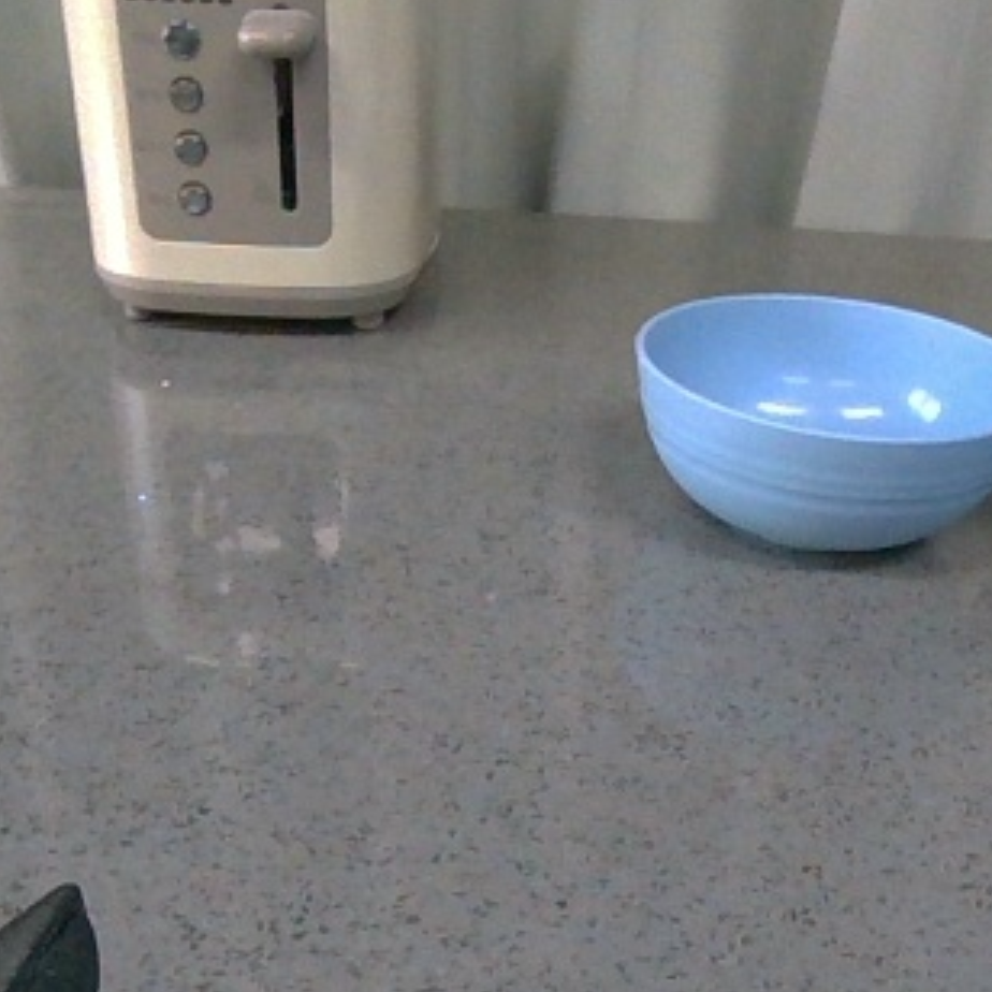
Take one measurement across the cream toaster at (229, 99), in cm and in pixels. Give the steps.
Actual size ≈ 14.8 cm
Endpoints: (75, 99), (429, 99)
Size in pixels = 429 - 75 = 354 px
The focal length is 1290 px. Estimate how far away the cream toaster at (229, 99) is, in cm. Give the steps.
Depth = focal length × actual size / size in pixels = 1290 × 14.8 / 354 = 53.9 cm
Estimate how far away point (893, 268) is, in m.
0.73
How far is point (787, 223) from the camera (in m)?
0.80
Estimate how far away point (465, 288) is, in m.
0.66
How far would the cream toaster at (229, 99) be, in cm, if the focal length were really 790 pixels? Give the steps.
Depth = focal length × actual size / size in pixels = 790 × 14.8 / 354 = 33.0 cm
